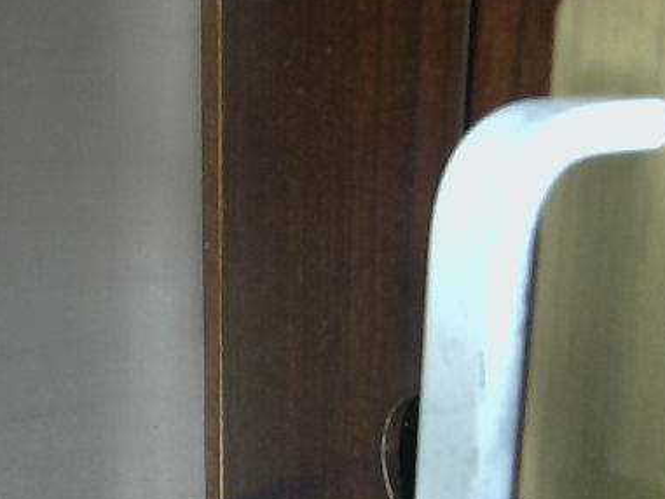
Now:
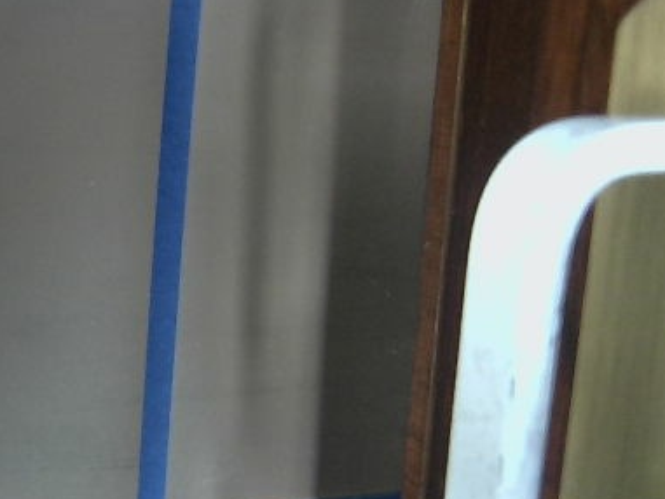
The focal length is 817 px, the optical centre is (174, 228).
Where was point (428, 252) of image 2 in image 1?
[202, 254]
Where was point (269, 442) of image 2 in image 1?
[45, 471]
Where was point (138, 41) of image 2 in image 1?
out of view
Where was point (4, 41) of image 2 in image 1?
out of view
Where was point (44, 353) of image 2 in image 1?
out of view
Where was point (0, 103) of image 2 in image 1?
out of view
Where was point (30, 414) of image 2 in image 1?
out of view
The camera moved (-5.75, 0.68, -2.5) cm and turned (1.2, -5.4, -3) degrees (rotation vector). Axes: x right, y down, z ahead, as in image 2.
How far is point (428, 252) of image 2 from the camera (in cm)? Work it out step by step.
In image 1: (202, 254)
Lens distortion: small
Without the rotation = (202, 254) rotated by (-1.2, 5.4, 3) degrees = (278, 275)
Shift in x = 278 - 428 = -150 px
Pixels from centre = 278 - 174 = 104 px
Depth = (focal length * move right - pixels from centre * move ahead) / shift = (817 * (-5.75) - 104 * (-2.5)) / (-150) = (-4697.75 - (-260)) / (-150) = -4437.75 / (-150) = 29.6 cm
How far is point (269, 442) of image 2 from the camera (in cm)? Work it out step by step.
In image 1: (45, 471)
Lens distortion: small
Without the rotation = (45, 471) rotated by (-1.2, 5.4, 3) degrees = (110, 482)
Shift in x = 110 - 269 = -159 px
Pixels from centre = 110 - 174 = -64 px
Depth = (focal length * move right - pixels from centre * move ahead) / shift = (817 * (-5.75) - (-64) * (-2.5)) / (-159) = (-4697.75 - 160) / (-159) = -4857.75 / (-159) = 30.6 cm
